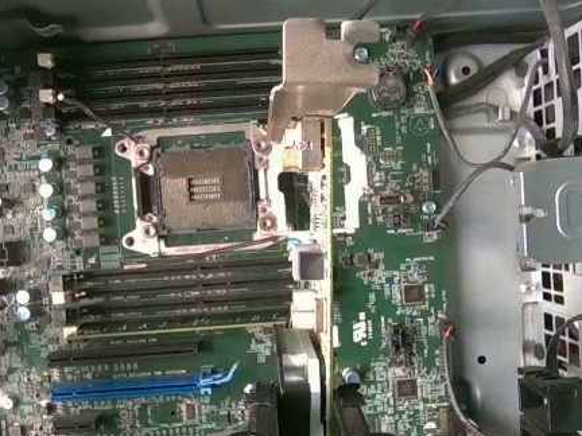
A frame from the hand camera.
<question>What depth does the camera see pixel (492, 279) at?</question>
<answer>Roughly 343 mm.</answer>
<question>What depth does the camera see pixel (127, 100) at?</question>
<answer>Roughly 316 mm.</answer>
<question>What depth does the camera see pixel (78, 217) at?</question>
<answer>Roughly 314 mm.</answer>
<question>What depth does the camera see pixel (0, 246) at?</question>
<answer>Roughly 305 mm.</answer>
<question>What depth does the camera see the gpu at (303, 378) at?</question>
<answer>Roughly 140 mm.</answer>
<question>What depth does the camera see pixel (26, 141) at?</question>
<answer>Roughly 315 mm.</answer>
